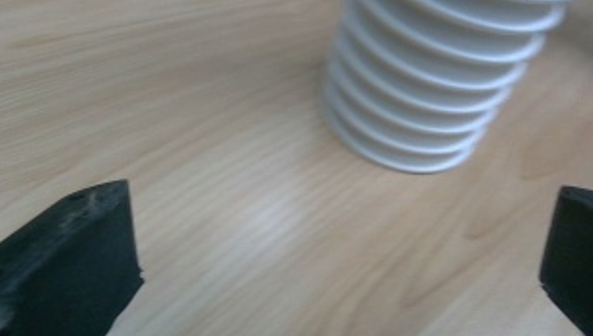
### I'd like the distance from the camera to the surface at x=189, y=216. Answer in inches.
I'd say 6.8 inches.

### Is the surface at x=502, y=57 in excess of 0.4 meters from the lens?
No.

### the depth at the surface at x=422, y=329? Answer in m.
That's 0.155 meters.

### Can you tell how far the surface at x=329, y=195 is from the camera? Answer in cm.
Close to 19.1 centimeters.

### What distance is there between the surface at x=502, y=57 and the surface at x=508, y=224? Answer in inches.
About 3.1 inches apart.

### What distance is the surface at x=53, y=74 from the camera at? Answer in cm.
Somewhere near 21.5 centimeters.

